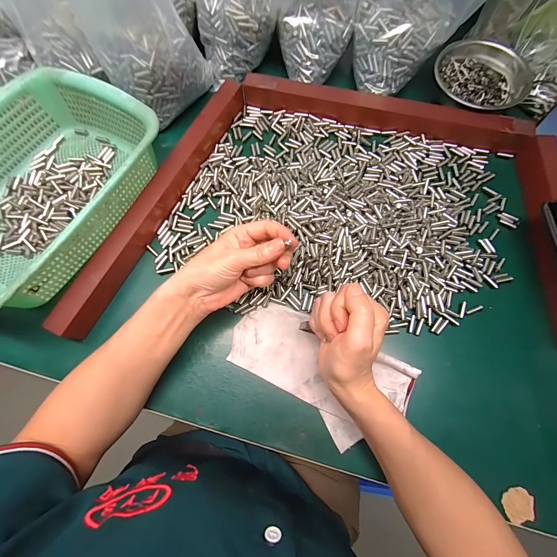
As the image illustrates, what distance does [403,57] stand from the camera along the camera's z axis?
1.221ft

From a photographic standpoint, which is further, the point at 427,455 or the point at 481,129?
the point at 481,129

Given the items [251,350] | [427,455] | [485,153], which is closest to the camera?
[427,455]

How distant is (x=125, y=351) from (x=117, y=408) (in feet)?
0.176

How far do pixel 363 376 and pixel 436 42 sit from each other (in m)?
0.452

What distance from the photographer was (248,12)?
0.373m

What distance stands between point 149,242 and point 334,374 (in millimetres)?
281

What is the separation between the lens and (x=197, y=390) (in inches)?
11.98

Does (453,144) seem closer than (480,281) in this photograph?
No

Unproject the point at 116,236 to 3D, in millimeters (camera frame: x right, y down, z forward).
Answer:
(-190, -49, 322)

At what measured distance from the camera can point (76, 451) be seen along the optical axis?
0.802ft

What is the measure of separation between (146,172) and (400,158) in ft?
1.133

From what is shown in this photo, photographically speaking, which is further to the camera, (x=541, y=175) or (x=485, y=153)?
(x=485, y=153)

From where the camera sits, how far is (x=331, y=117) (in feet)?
1.342

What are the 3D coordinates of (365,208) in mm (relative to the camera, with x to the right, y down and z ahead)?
(109, -88, 348)

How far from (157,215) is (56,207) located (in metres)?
0.133

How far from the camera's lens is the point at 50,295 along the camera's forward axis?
12.30 inches

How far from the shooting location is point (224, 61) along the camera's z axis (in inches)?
16.57

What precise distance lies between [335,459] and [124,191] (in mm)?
382

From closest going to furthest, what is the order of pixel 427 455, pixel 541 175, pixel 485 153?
1. pixel 427 455
2. pixel 541 175
3. pixel 485 153

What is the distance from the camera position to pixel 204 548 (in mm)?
151

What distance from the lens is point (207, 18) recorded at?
0.387 metres

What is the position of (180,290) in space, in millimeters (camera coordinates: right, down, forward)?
(-89, 11, 252)
